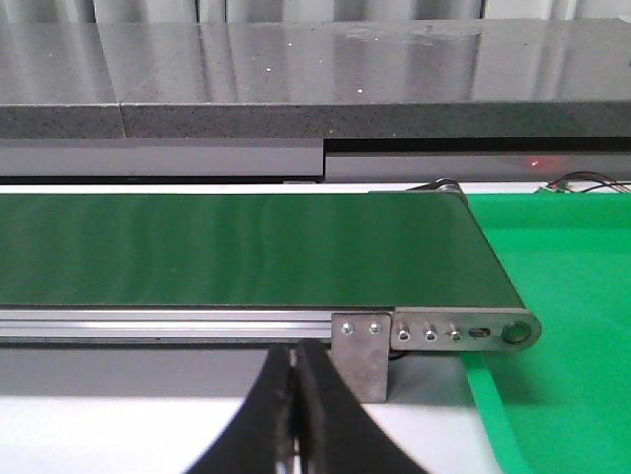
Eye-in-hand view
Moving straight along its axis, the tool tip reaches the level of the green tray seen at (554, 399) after 167 mm.
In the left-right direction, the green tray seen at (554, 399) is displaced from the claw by 156 mm to the right.
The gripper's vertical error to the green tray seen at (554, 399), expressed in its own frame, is 131 mm down.
